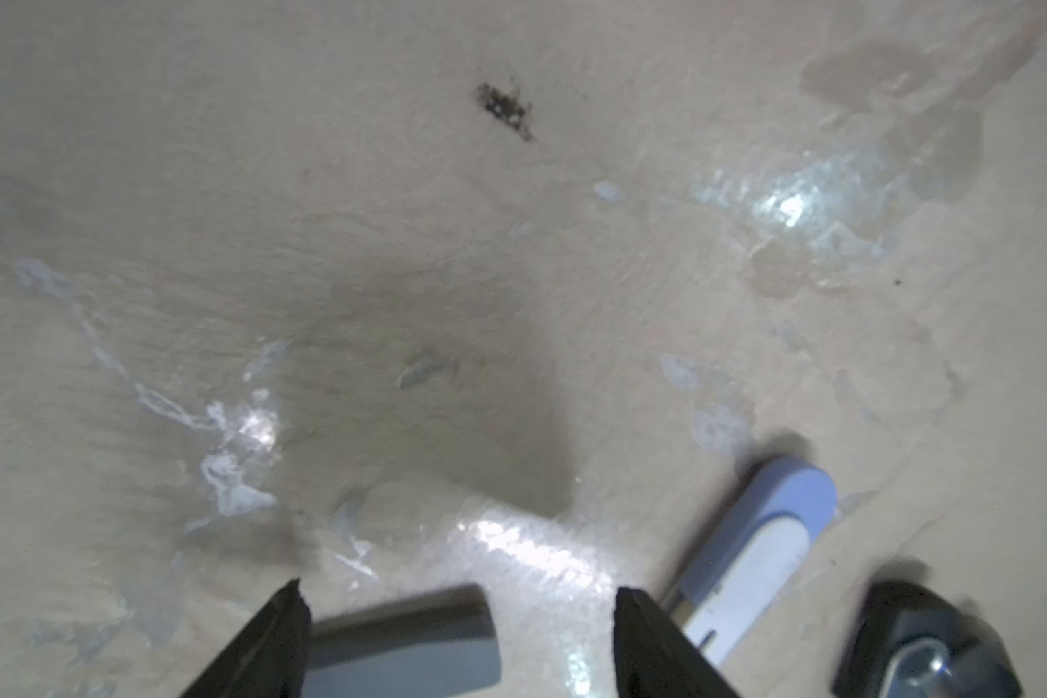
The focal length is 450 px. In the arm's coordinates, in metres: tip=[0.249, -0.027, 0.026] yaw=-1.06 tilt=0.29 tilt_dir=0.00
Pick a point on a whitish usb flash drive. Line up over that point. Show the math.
Whitish usb flash drive: at (753, 553)
Where the gripper would land: (465, 566)
Gap right in the picture ≈ 0.068 m
Gap up in the picture ≈ 0.003 m
Picture right, in the arm's axes = (cos(yaw), sin(yaw)) = (cos(-1.06), sin(-1.06)) = (0.489, -0.872)
Picture up, in the arm's axes = (-sin(yaw), cos(yaw)) = (0.872, 0.489)
Move = gap right · picture right + gap up · picture up = 0.068 · (0.489, -0.872) + 0.003 · (0.872, 0.489) = (0.036, -0.058) m
Goal = tip + move = (0.249, -0.027) + (0.036, -0.058) = (0.285, -0.085) m
Length of the move = √(0.036² + (-0.058)²) = 0.068 m
Already lined up (within 0.02 m)? 0.068 ≥ 0.02, so no
